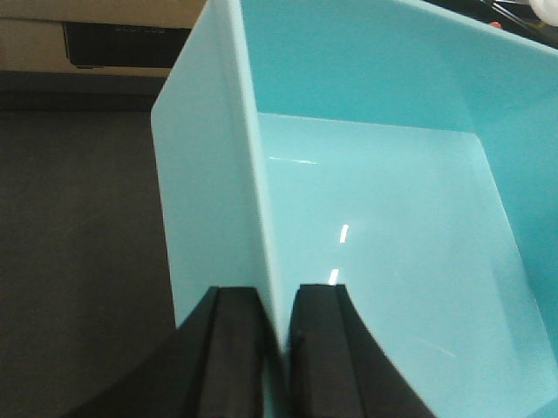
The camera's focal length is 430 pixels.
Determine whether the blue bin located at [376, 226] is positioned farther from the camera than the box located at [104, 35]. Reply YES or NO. NO.
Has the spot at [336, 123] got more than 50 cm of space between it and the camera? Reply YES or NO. NO.
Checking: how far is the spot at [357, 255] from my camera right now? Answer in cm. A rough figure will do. Looks like 23 cm.
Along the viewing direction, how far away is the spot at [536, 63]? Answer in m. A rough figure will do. 0.26 m, roughly.
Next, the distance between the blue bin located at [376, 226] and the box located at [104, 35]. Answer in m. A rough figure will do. My estimate is 0.60 m.
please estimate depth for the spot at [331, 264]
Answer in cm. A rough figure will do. 22 cm.
